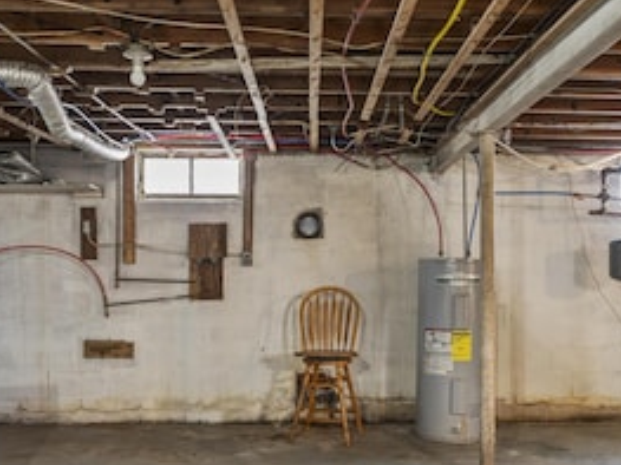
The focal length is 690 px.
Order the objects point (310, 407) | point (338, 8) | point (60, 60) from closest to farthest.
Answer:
point (338, 8), point (60, 60), point (310, 407)

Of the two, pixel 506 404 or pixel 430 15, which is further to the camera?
pixel 506 404

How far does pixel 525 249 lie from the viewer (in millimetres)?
5391

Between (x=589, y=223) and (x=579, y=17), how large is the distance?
132 inches

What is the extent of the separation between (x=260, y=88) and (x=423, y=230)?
2.11 m

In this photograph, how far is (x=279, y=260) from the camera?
5.39m

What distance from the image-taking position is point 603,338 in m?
5.29

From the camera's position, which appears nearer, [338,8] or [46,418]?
[338,8]

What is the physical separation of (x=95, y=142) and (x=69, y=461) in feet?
6.56

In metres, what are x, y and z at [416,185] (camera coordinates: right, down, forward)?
(0.84, -0.36, 5.41)

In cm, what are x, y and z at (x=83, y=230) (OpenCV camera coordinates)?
(-172, 0, 539)

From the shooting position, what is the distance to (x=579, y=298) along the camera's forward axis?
5326mm

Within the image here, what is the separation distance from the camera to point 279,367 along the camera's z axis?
17.4 ft

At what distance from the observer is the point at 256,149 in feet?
17.6

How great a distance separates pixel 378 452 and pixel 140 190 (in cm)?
270

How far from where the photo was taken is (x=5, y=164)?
5.23m

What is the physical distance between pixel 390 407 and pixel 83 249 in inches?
105

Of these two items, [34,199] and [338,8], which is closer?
[338,8]

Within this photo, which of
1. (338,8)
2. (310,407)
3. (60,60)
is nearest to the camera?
(338,8)

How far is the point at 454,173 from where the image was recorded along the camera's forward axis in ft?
17.7

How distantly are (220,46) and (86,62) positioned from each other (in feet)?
2.33

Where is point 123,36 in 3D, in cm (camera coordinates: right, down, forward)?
(-76, -80, 298)

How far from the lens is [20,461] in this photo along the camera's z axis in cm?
430
